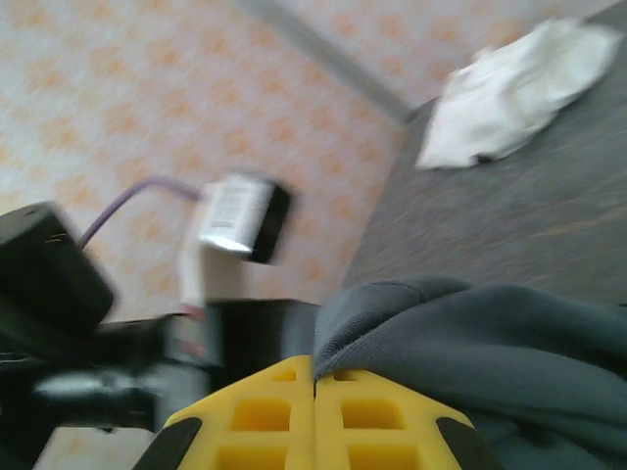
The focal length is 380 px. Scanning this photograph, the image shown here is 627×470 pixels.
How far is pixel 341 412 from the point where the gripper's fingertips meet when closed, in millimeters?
27

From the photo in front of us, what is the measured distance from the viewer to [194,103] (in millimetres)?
689

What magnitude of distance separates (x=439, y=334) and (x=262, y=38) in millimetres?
773

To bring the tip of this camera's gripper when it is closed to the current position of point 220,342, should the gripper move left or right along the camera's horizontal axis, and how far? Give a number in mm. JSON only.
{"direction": "left", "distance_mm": 39}

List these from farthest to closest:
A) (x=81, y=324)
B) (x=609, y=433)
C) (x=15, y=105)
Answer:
(x=15, y=105)
(x=81, y=324)
(x=609, y=433)

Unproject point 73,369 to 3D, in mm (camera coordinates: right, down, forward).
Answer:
(-121, 68, 188)

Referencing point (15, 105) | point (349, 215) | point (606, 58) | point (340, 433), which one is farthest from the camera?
point (349, 215)

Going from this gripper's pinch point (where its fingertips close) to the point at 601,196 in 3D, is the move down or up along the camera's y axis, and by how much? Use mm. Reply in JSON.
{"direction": "up", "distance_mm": 68}

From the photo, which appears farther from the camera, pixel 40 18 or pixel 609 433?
pixel 40 18

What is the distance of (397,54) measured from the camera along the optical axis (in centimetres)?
71.2

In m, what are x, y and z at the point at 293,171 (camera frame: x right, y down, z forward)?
(-0.048, -0.119, 0.760)

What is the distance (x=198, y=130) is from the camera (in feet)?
2.267

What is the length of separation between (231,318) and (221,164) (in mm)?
589

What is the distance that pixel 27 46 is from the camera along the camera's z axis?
594 mm

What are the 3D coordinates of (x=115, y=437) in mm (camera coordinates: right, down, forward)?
(-336, 341, 629)

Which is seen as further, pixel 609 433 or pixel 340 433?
pixel 609 433

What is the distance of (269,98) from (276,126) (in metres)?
0.056

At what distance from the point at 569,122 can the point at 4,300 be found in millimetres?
516

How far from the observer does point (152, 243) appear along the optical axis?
2.157 feet

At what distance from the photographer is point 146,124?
2.157ft

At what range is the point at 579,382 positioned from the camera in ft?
0.321

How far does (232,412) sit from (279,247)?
0.430 ft

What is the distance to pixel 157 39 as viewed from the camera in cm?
66.7

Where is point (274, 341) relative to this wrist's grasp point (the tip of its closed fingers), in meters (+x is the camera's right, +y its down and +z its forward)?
(-0.018, 0.011, 0.068)

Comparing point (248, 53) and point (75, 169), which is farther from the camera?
point (248, 53)

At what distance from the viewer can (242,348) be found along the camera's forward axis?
0.522ft

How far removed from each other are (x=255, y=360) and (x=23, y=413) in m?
0.133
